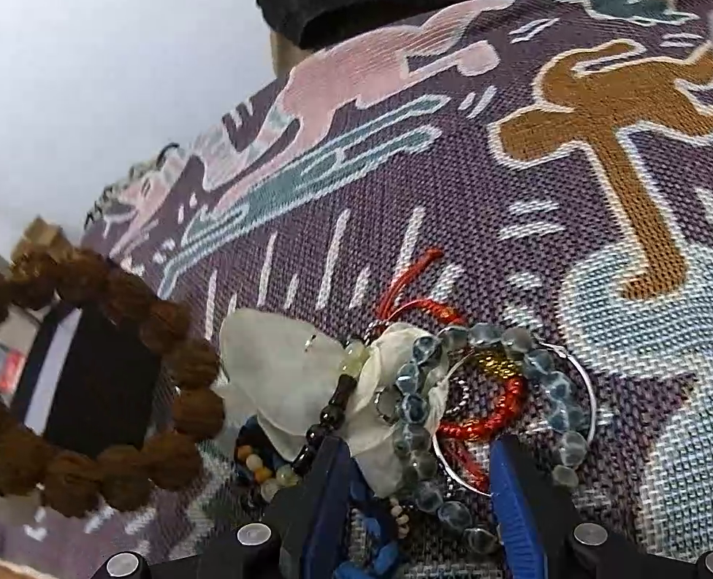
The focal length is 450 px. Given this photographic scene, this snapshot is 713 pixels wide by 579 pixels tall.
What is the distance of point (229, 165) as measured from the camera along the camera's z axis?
392 mm

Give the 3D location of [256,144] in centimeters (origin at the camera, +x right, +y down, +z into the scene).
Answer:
(-9.1, -13.0, 38.3)

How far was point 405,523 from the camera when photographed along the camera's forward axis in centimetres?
12.0

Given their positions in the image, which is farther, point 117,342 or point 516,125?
point 117,342

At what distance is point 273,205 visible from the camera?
287mm

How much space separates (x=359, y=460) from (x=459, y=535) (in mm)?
37

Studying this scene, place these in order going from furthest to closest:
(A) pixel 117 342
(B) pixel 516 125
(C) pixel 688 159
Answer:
(A) pixel 117 342, (B) pixel 516 125, (C) pixel 688 159

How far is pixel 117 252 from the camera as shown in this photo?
1.451 feet

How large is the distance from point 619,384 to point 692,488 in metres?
0.04

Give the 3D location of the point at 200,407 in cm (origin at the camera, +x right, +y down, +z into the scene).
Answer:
(-4.9, 3.5, 13.0)

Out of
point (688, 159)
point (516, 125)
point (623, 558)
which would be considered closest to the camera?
point (623, 558)

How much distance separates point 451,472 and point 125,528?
0.593 ft

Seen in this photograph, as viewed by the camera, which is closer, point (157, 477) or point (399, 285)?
point (157, 477)

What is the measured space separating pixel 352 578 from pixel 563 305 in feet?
0.36

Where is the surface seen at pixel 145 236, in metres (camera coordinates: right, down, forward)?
(-0.213, -0.056, 0.415)

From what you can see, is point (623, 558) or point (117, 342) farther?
point (117, 342)

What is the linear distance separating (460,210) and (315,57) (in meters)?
0.26

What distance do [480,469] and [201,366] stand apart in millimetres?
92

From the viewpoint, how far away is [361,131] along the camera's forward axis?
0.29m

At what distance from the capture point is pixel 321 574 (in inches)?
2.95

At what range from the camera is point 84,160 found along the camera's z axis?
1841mm

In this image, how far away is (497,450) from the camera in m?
0.11

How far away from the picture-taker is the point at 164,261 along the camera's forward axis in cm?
34.4
